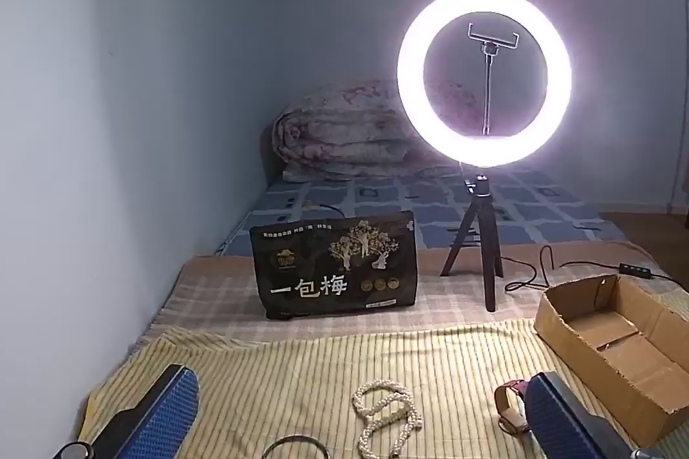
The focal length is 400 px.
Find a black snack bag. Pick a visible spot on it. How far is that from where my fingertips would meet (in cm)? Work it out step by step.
Where the fingertips would meet: at (356, 362), depth ~ 13.1 cm
Black snack bag: at (334, 264), depth ~ 57.9 cm
Forward = object depth - fingertip depth = 57.9 - 13.1 = 44.8 cm
Right of the fingertips ~ -3.3 cm
Down from the fingertips ~ -2.6 cm
Straight-line distance = sqrt(forward**2 + right**2 + down**2) = sqrt(44.8**2 + (-3.3)**2 + (-2.6)**2) = 45.0 cm
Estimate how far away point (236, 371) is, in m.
0.482
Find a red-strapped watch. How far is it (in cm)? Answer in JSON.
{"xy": [511, 409], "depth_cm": 40.1}
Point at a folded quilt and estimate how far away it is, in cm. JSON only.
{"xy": [350, 129], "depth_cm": 126.9}
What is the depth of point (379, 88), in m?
1.250
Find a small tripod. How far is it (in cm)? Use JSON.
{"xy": [487, 237], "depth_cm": 59.5}
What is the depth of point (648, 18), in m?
1.382
